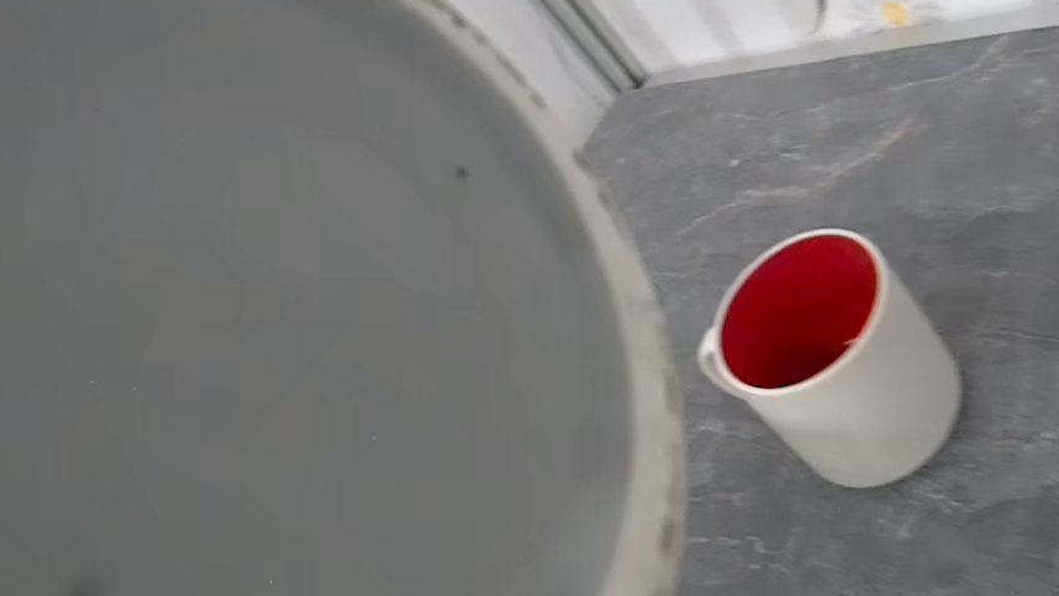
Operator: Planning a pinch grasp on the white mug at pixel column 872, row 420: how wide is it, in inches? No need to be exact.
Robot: I'd say 3 inches.
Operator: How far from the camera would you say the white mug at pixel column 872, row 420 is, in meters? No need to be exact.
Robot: The camera is 0.35 meters from the white mug at pixel column 872, row 420.
